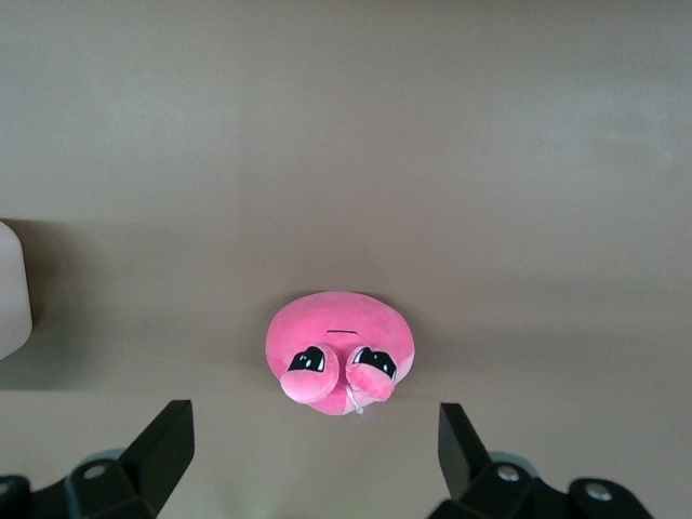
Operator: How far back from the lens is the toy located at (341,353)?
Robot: 44.2 cm
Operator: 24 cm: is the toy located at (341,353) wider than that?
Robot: nope
